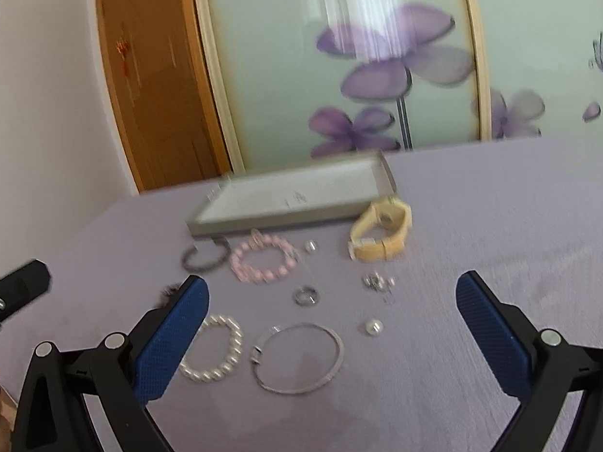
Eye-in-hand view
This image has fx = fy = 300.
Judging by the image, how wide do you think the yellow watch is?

58 millimeters.

